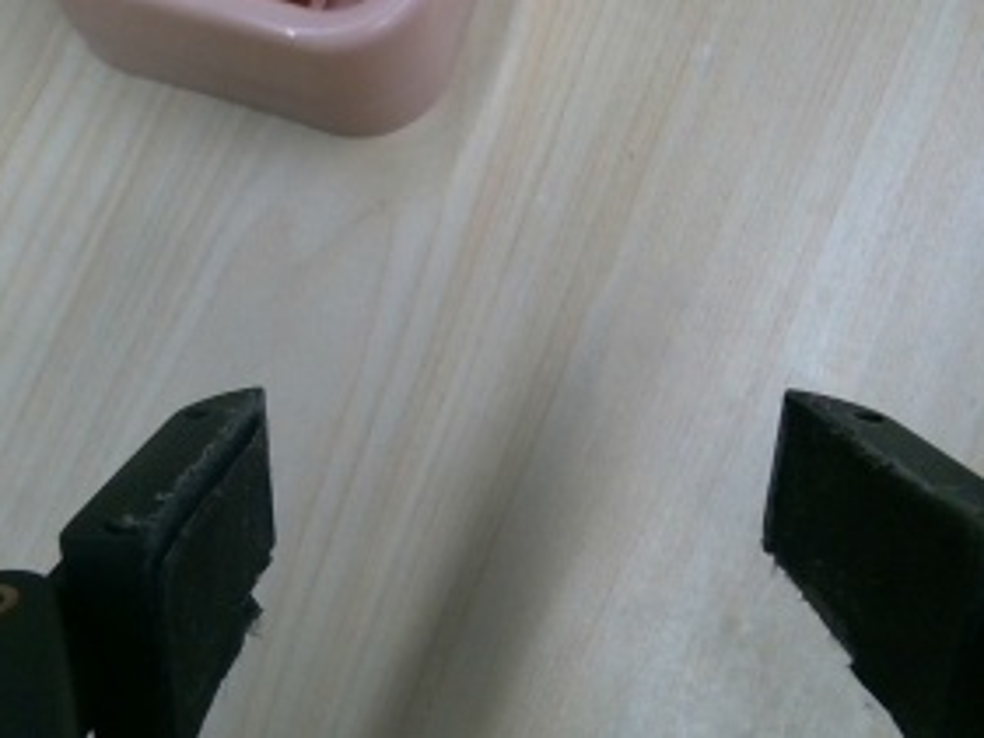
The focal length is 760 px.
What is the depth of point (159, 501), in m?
0.070
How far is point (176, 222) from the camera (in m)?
0.162
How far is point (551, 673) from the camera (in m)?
0.152
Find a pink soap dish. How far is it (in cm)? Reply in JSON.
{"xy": [327, 54], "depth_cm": 13.2}
